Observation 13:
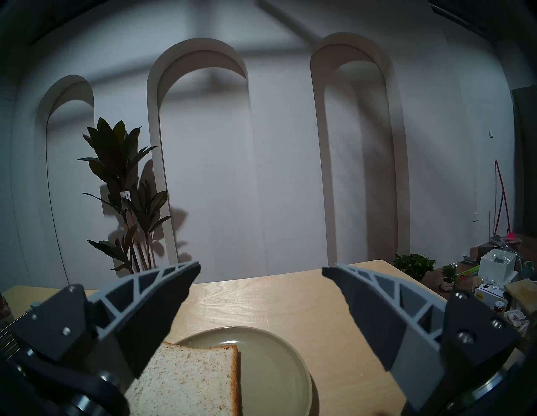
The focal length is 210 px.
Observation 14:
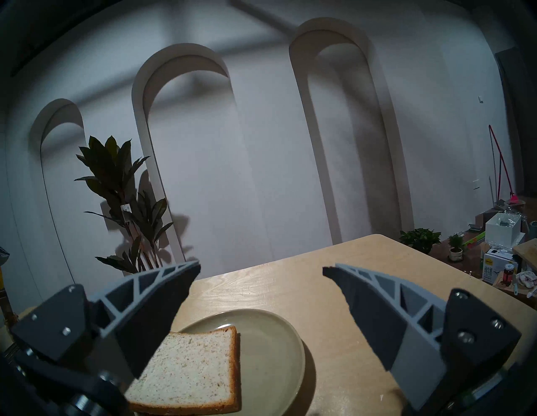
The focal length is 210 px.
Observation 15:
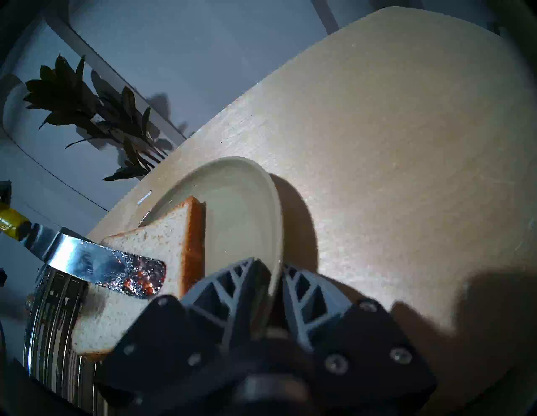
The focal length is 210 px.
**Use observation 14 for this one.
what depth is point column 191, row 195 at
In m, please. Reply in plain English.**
About 1.75 m from the camera.

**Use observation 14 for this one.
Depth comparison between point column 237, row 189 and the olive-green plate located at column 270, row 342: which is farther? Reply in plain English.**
Looks like point column 237, row 189.

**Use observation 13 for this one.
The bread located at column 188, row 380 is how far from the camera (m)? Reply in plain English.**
0.19 m from the camera.

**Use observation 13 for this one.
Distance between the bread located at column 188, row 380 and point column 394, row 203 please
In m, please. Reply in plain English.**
2.14 m

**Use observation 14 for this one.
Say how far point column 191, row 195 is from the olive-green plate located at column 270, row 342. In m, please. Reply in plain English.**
Close to 1.67 m.

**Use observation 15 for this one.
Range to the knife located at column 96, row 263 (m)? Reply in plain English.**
0.14 m.

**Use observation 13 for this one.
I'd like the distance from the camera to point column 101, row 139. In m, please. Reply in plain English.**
Roughly 1.15 m from the viewpoint.

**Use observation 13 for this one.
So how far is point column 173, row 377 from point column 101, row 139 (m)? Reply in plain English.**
~1.48 m

